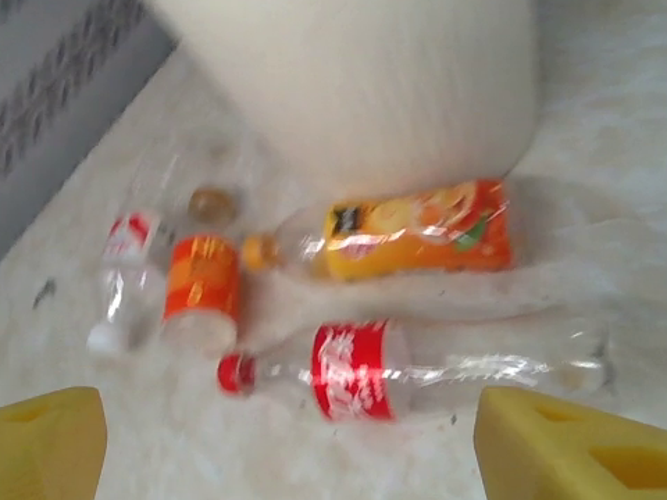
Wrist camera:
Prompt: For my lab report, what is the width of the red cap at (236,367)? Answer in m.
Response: ~0.025 m

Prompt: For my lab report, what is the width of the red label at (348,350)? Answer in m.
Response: ~0.044 m

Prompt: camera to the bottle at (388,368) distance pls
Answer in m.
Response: ~0.314 m

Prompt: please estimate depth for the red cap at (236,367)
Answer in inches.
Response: ~14.7 in

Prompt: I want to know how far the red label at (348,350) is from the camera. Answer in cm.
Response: ~32.7 cm

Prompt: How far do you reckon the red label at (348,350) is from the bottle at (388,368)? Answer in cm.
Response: ~2.6 cm

